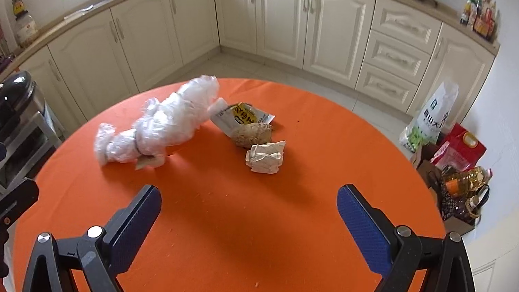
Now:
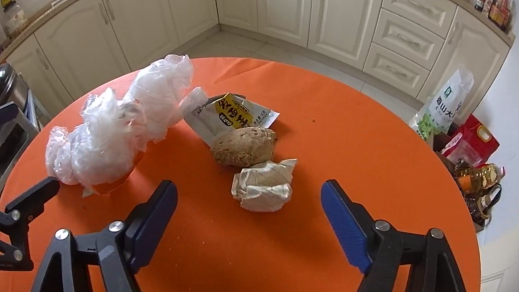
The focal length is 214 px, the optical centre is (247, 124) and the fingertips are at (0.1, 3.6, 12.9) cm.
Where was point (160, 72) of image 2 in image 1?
[200, 86]
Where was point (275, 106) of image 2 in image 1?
[273, 112]
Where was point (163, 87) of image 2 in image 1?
[199, 93]
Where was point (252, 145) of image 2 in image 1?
[258, 132]
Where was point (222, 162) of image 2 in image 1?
[239, 143]
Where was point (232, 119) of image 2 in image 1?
[243, 120]
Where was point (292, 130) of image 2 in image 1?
[284, 127]
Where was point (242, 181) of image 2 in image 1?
[252, 152]
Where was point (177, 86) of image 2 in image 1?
[208, 96]
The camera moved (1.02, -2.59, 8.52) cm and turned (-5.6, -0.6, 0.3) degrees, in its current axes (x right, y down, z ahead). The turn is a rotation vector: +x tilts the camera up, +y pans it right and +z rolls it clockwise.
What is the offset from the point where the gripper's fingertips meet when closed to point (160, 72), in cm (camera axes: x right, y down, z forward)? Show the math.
In image 1: (200, 86)
Lens distortion: too large to triangulate
Depth by eye ≈ 13.6 cm
Right of the camera ≈ -5.9 cm
Down from the camera ≈ -3.6 cm
Offset = (right, down, depth) - fingertips = (-5.9, -3.6, 13.6) - (0.1, 3.6, 12.9) = (-6.0, -7.2, 0.7) cm
Between the fingers? no
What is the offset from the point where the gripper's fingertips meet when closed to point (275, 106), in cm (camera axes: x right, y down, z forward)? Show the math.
In image 1: (273, 112)
Lens distortion: small
With the camera's turn undone = (273, 112) rotated by (5.6, 0.6, -0.3) degrees = (275, 91)
Disparity in y = 91 - 106 = -15 px
Pixels from centre = 91 - 124 = -33 px
Depth = (focal length · move down - pixels from centre · move ahead) / disparity = (214 · (-2.59) - (-33) · 8.52) / (-15) = (-554.26 - (-281.16)) / (-15) = -273.1 / (-15) = 18.2 cm
Right of the camera = (x - centre x) · depth / focal length = (275 - 247) · 18.2 / 214 = 2.4 cm
Down from the camera = (y - centre y) · depth / focal length = (106 - 124) · 18.2 / 214 = -1.5 cm
Offset = (right, down, depth) - fingertips = (2.4, -1.5, 18.2) - (0.1, 3.6, 12.9) = (2.3, -5.1, 5.3) cm
Between the fingers? no
